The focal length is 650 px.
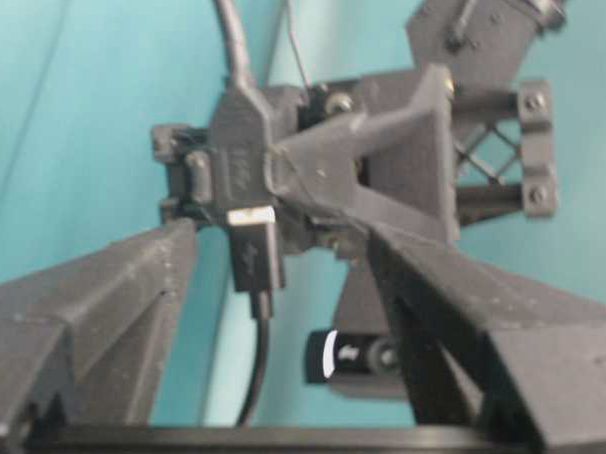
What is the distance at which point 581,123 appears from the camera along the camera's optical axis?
767mm

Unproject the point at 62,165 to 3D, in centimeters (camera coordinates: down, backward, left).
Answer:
(-3.8, -39.9, 14.7)

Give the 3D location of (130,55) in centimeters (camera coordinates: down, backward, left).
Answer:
(-12.3, -46.9, 12.4)

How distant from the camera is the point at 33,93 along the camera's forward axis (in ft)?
1.213

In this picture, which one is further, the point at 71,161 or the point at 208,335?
the point at 208,335

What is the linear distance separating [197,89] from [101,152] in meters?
0.161

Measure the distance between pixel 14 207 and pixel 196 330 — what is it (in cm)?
25.2

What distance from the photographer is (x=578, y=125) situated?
769 mm

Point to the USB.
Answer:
(254,250)

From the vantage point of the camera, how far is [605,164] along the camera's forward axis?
750 mm

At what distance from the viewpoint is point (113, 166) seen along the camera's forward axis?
17.90 inches

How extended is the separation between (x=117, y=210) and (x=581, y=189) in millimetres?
545

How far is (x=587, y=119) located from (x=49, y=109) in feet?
2.017

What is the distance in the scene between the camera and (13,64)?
353 millimetres

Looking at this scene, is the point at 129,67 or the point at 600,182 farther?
the point at 600,182

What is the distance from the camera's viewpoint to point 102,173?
441mm

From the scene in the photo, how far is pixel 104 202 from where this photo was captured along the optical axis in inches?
17.54
